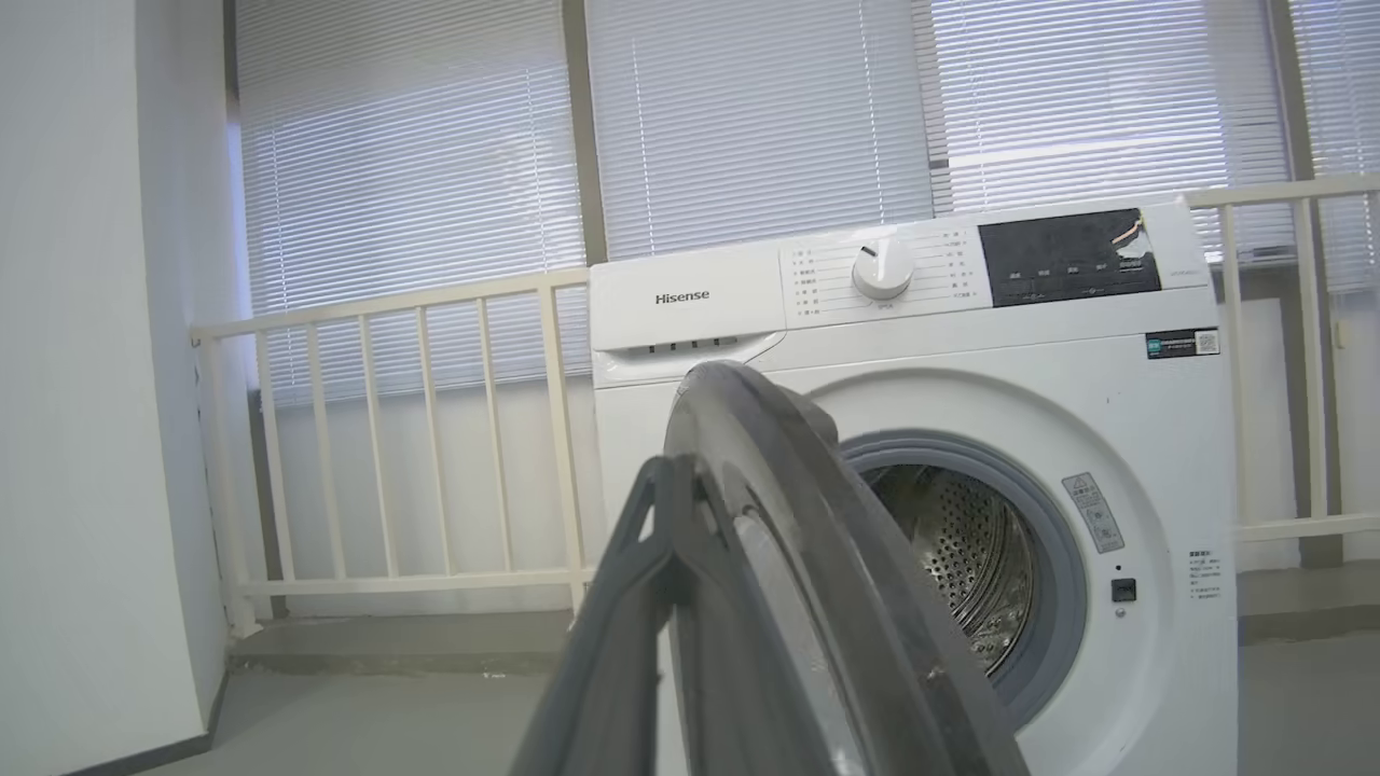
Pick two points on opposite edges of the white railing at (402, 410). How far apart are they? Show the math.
True span: about 70.1 cm
Edge pixels: (388, 296), (425, 590)
Apparent span = sqrt((425 - 388)^2 + (590 - 296)^2) = 296 px
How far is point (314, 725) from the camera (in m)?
0.99
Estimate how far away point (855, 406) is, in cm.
49.2
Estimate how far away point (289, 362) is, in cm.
127.2
